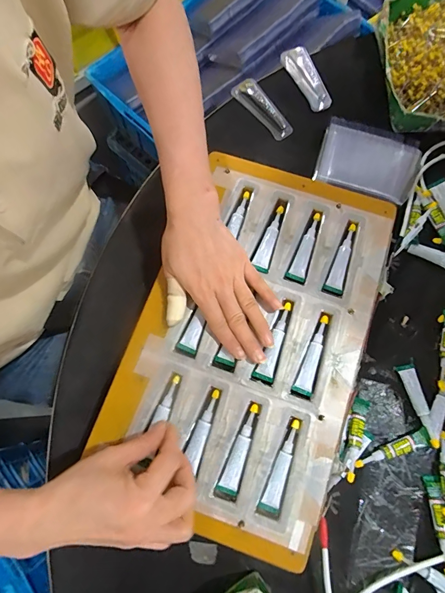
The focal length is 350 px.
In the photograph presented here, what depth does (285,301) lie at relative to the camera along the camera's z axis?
1.265 ft

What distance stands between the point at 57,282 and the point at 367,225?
1.150 feet

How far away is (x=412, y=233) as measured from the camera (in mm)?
418

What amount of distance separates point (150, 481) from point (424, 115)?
52.6 cm

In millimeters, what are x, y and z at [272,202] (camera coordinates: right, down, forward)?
(59, -111, 421)

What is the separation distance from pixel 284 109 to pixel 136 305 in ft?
1.106

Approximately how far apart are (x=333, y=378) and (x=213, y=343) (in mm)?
127

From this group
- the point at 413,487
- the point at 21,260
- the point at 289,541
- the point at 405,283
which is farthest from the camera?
the point at 405,283

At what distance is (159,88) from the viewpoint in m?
0.332

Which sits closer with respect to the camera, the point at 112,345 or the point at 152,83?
the point at 152,83

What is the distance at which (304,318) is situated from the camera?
377 mm

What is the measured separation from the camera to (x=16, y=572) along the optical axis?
517 mm

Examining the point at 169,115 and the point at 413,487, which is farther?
the point at 413,487

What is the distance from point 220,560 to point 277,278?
0.963ft

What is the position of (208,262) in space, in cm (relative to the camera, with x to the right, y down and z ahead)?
(-1.4, -3.3, 34.8)

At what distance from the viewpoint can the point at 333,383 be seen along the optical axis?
36.1 centimetres

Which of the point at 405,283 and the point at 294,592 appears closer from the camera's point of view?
the point at 294,592

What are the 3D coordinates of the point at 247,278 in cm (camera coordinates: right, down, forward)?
(2.6, -1.9, 36.9)

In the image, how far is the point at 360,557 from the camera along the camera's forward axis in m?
0.354

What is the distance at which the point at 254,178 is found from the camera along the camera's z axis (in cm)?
42.4

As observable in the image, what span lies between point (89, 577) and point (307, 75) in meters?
0.661

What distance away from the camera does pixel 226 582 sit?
0.349m

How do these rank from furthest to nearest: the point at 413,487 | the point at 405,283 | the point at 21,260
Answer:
the point at 405,283
the point at 413,487
the point at 21,260
